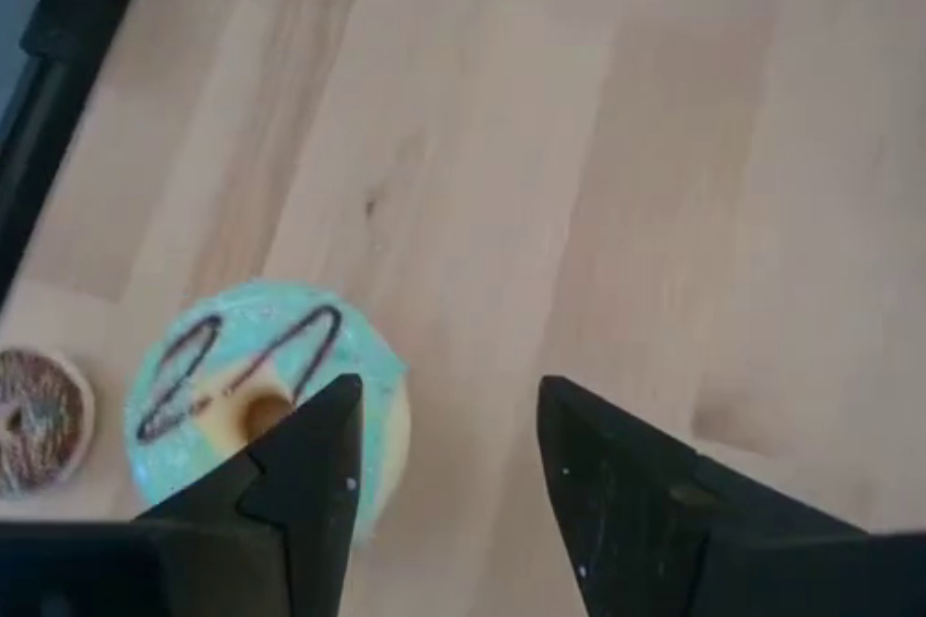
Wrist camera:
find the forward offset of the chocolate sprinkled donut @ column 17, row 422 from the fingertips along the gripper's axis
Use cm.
To be level with the chocolate sprinkled donut @ column 17, row 422, the gripper must still advance 6.7 centimetres.
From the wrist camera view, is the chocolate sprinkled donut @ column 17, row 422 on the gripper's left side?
Yep.
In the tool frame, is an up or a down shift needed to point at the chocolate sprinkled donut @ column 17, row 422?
To aim directly at the chocolate sprinkled donut @ column 17, row 422, the end effector must shift, in its own frame, down.
